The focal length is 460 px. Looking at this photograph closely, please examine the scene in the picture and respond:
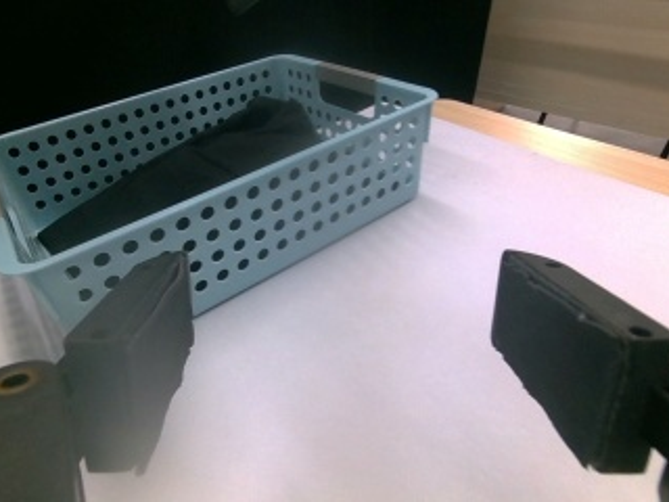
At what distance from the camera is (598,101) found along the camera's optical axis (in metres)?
1.46

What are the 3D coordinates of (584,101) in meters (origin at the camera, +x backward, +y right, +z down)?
(-1.492, 0.789, -0.475)

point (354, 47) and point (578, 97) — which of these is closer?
point (354, 47)

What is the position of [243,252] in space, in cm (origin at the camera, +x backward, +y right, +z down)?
(-27.8, -5.7, 0.1)

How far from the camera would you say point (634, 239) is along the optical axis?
320mm

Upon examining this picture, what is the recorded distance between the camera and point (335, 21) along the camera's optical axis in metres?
1.01

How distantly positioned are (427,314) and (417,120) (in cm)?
13.8

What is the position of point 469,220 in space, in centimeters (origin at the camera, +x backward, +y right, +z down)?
(-34.7, 10.0, -2.3)

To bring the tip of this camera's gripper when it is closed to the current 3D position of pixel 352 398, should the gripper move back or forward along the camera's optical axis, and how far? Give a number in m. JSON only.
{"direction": "forward", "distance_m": 0.121}

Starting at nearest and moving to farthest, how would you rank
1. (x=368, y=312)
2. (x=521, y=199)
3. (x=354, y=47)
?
(x=368, y=312) < (x=521, y=199) < (x=354, y=47)

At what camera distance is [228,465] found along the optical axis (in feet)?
0.68

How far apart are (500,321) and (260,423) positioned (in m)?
0.16

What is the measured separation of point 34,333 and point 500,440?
281 millimetres

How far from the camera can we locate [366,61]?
43.58 inches

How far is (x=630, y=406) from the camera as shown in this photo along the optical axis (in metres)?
0.07

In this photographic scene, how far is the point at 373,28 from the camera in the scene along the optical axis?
1066mm

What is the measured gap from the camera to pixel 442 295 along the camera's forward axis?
288mm

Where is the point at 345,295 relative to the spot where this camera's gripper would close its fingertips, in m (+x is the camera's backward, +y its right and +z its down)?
(-0.179, 0.006, 0.022)

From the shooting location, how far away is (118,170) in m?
0.39

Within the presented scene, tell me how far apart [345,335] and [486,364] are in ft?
0.25

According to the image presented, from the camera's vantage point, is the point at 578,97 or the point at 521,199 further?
the point at 578,97

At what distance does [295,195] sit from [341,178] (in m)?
0.04

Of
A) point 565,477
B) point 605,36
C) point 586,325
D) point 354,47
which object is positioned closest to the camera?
point 586,325

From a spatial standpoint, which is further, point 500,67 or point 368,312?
point 500,67

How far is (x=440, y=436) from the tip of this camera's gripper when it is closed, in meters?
0.14

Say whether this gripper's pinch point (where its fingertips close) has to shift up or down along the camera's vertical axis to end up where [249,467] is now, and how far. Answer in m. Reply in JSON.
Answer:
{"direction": "down", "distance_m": 0.094}

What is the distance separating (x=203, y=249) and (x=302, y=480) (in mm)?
132
